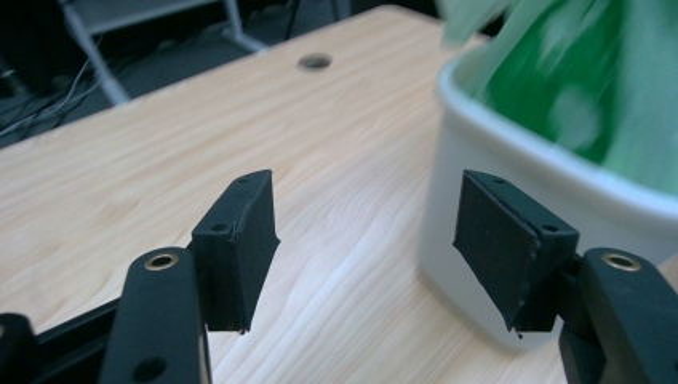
Prompt: Find which of the bin at (450, 180) and the spot at pixel (362, 333) lies farther from the camera.
Response: the spot at pixel (362, 333)

Prompt: Distance of the spot at pixel (470, 120) relative to the bin at (450, 180)?
Response: 4.2 centimeters

Prompt: Find the depth of the spot at pixel (327, 226).
Response: 29.9 centimeters

Prompt: I'd like to know which is nearer the camera: the spot at pixel (470, 120) or the spot at pixel (104, 60).
Response: the spot at pixel (470, 120)

Prompt: I need to know if the spot at pixel (51, 34) is closer than 330 centimeters to the camera. Reply YES or NO.
Response: YES

Prompt: Estimate how far from the lens the spot at pixel (517, 196) is.
Response: 8.7 centimeters

Prompt: Next, the distance between the spot at pixel (327, 226) and the spot at pixel (517, 196).
Response: 22.1 centimeters

Prompt: The spot at pixel (357, 133) and the spot at pixel (362, 333): distance?
Response: 22.4 centimeters

